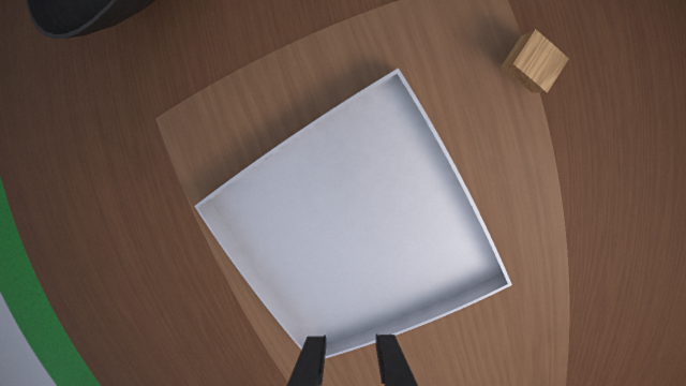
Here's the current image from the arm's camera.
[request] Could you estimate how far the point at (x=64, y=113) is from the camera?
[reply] It's 9.9 in away.
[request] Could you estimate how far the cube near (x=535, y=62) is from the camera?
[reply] It's 5.8 in away.
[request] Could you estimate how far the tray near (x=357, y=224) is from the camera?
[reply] It's 8.6 in away.
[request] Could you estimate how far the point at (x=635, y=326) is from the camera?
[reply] It's 8.0 in away.
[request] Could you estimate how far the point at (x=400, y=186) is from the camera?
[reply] It's 8.1 in away.
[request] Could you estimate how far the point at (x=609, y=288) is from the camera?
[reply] It's 7.9 in away.
